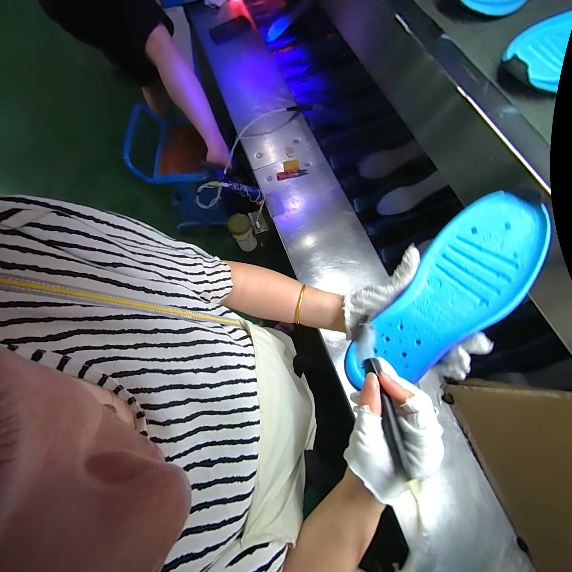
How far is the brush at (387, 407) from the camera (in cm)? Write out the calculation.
Opposite edges: (362, 325), (404, 478)
True span across the line of sight ≈ 15.3 cm
Apparent span = √((404 - 362)² + (478 - 325)²) = 159 px
Focal length ≈ 250 px
Distance from the camera = focal length × true span / apparent span = 250 × 15.3 / 159 = 24.1 cm
